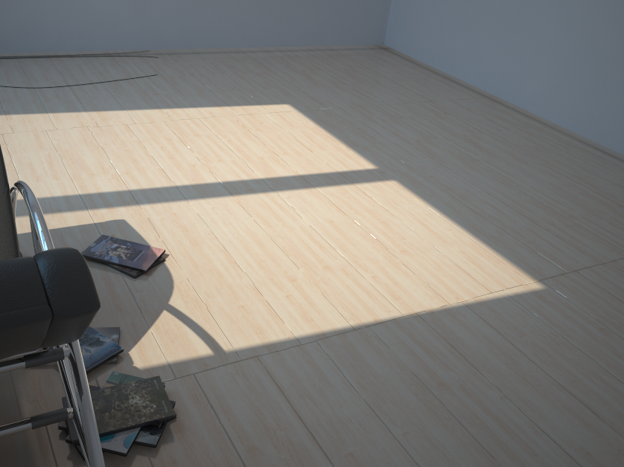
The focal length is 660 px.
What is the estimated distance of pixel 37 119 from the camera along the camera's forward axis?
165 inches

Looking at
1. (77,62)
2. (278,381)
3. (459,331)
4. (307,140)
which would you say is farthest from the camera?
(77,62)

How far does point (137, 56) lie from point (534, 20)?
131 inches

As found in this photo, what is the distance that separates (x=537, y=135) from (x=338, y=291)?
288 centimetres

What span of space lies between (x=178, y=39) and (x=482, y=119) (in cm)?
274

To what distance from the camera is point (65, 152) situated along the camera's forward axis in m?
3.79

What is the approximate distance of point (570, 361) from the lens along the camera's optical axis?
266 centimetres

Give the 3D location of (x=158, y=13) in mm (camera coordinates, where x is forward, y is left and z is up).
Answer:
(5624, 1319, 1903)

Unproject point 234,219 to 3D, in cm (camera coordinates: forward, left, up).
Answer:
(334, 39, 7)

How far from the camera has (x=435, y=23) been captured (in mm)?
6227

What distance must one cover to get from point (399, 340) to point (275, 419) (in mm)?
677

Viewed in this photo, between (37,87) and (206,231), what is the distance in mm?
2332

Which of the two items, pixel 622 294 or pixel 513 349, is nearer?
pixel 513 349

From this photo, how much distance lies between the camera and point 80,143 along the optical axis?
394 centimetres

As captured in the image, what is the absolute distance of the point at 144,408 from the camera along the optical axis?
209cm

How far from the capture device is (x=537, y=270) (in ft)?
10.7

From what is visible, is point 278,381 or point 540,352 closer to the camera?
point 278,381

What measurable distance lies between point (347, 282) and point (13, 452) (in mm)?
1508

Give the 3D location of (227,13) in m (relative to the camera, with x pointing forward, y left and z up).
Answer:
(5.93, 0.77, 2.00)

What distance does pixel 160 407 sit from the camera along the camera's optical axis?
2.10 meters

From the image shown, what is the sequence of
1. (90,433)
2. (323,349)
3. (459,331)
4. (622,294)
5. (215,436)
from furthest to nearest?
(622,294), (459,331), (323,349), (215,436), (90,433)

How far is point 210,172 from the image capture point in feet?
12.4
